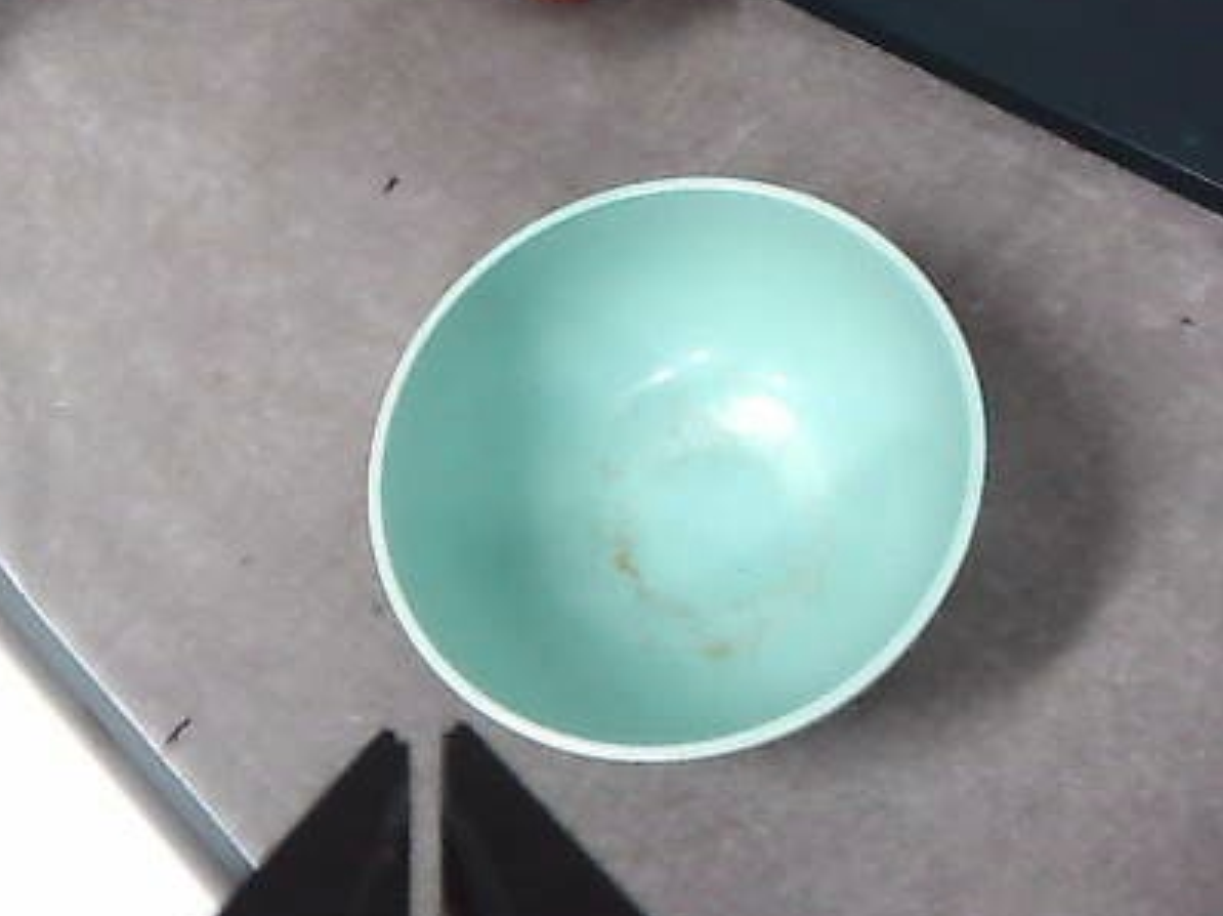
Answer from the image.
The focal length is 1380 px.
The teal bowl at <683, 431> has a width of 0.120 meters.
The teal bowl at <683, 431> lies at roughly 0.324 meters from the camera.
